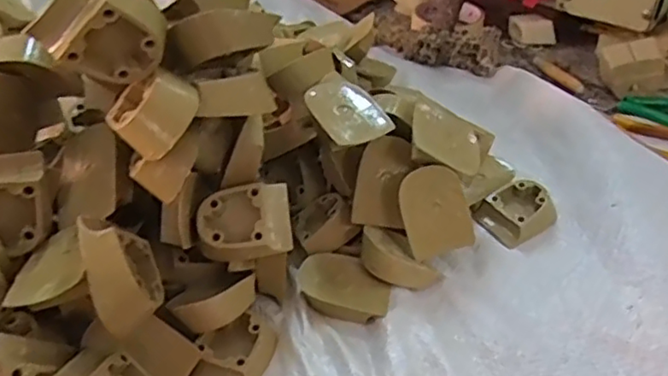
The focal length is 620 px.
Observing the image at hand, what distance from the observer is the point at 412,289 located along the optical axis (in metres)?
0.392

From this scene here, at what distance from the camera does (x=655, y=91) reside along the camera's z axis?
1.971 ft

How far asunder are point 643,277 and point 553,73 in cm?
30.4

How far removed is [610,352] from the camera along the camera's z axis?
1.185 feet

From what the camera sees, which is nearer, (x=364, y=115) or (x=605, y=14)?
(x=364, y=115)

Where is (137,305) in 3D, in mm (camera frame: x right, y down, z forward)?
(-92, 55, 289)

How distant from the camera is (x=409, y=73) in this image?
24.13 inches

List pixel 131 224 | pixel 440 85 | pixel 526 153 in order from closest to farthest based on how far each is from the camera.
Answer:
pixel 131 224
pixel 526 153
pixel 440 85

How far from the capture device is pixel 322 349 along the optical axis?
1.178 feet

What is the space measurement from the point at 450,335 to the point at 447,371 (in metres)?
0.028

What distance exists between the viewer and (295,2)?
2.378 ft

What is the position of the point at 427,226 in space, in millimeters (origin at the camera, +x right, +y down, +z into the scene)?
(59, 24, 389)

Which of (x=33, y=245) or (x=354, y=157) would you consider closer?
(x=33, y=245)

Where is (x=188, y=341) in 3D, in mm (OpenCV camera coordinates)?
(-80, 84, 341)

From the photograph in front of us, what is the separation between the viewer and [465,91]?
0.604 m

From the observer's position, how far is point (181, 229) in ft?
1.088

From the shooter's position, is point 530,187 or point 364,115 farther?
point 530,187

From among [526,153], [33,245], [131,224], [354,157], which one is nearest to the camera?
[33,245]

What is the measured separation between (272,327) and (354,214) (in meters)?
0.088

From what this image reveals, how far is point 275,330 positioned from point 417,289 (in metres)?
0.092

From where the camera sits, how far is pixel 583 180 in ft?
1.536

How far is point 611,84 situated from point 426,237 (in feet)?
1.082

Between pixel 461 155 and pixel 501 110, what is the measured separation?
0.656 feet
